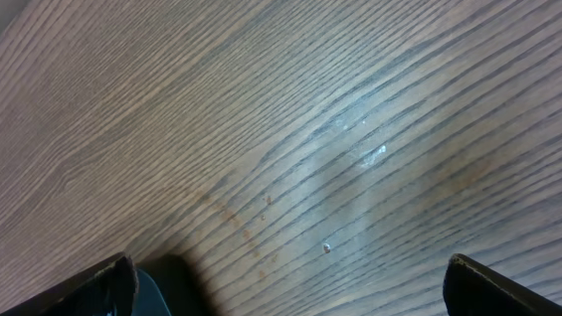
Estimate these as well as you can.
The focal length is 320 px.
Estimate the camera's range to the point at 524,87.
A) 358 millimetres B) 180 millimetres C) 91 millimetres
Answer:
B) 180 millimetres
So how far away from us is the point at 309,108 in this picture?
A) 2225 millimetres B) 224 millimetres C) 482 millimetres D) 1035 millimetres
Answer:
B) 224 millimetres
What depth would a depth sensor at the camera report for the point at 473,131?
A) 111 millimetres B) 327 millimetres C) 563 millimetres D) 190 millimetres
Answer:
D) 190 millimetres
